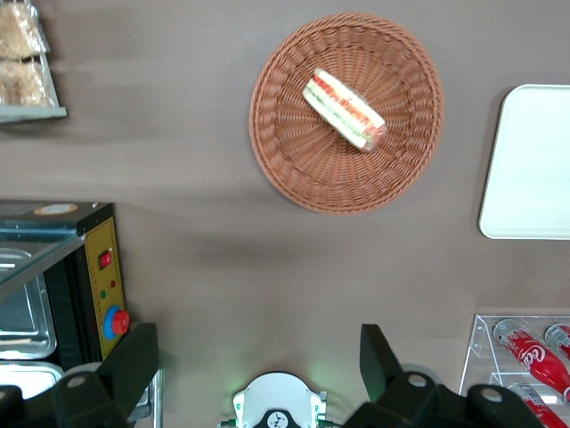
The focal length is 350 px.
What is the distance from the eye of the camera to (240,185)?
1.995 ft

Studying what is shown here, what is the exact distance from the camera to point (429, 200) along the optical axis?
2.039ft

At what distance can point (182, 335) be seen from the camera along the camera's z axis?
2.292ft

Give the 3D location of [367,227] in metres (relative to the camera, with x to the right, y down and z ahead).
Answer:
(0.147, 0.017, 0.635)

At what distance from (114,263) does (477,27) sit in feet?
2.366

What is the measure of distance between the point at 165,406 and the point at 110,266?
36.5cm

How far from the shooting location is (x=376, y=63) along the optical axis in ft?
1.765

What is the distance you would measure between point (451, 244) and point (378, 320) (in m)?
0.205

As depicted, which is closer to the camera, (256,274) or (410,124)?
(410,124)

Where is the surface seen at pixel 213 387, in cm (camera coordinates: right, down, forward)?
(-16.0, 36.3, 73.9)

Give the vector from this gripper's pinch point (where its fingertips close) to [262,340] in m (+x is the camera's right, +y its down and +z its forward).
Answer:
(-0.040, 0.196, 0.542)

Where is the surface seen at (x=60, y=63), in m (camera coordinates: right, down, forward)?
(-0.360, -0.245, 0.544)

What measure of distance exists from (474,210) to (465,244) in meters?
0.067

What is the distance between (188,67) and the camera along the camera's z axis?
1.801 ft

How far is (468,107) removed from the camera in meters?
0.574

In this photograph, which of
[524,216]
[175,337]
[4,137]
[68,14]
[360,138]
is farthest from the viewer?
[175,337]

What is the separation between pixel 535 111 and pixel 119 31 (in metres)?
0.686

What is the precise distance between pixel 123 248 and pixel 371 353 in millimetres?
614

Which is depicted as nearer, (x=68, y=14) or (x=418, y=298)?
(x=68, y=14)

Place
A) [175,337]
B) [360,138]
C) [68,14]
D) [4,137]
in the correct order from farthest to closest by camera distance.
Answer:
[175,337]
[4,137]
[68,14]
[360,138]

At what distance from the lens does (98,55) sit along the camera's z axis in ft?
1.778

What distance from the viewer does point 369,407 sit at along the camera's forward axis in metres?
0.087

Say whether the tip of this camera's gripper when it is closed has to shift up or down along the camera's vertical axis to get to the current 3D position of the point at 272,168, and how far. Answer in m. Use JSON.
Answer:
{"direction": "up", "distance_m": 0.131}

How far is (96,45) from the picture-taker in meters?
0.537

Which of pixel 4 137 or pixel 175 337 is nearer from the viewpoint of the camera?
pixel 4 137

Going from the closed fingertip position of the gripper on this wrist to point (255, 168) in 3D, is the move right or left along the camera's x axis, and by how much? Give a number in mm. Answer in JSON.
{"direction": "left", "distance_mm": 44}

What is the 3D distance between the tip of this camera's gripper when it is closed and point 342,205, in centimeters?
42.8
